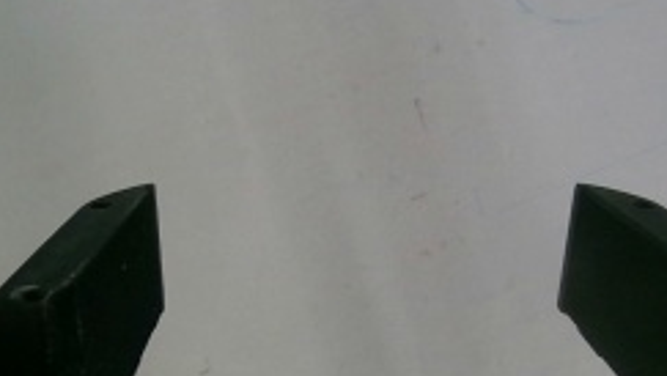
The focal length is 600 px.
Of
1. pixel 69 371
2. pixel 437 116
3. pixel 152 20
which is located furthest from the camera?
pixel 437 116

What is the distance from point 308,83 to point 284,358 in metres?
0.131

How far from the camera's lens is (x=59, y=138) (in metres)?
0.262

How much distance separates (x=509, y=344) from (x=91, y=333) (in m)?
0.264

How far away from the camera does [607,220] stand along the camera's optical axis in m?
0.095

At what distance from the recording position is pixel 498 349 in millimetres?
303

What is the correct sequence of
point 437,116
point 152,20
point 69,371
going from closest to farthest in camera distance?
point 69,371 → point 152,20 → point 437,116

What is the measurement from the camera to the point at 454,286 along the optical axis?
0.974 feet

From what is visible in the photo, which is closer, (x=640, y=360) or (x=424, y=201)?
(x=640, y=360)

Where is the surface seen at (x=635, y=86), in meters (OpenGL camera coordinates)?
(0.152, 0.051, -0.307)

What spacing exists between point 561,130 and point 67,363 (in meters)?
0.278

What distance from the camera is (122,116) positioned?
0.266 m

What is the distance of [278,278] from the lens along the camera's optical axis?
0.282 m

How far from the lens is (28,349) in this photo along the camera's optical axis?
6.7 cm

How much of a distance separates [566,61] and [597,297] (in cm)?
22.8

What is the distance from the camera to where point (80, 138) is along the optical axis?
0.264 meters

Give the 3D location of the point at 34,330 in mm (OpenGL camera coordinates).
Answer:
(-34, -16, -66)

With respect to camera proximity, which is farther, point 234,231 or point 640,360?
point 234,231

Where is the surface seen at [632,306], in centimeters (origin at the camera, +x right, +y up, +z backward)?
(4.4, -1.7, -8.9)

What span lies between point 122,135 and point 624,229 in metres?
0.226

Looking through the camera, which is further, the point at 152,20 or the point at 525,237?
the point at 525,237

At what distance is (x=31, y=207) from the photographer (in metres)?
0.262

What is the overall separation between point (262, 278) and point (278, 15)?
0.123 m
